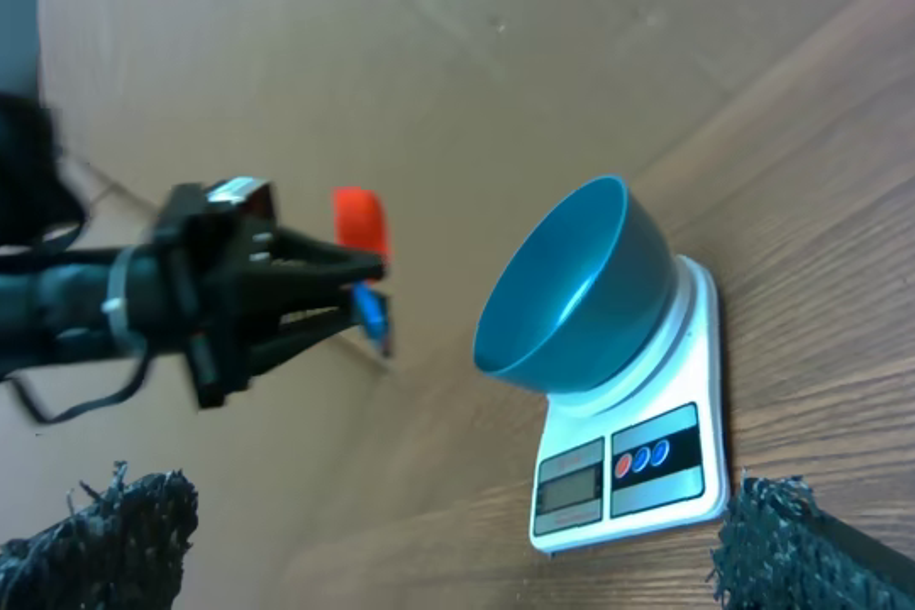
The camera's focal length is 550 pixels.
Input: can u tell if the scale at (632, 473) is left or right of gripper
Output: right
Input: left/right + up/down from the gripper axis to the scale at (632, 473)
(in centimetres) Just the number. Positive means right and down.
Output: [9.8, 15.6]
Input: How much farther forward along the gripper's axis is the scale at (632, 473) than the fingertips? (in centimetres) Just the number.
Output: 18.3
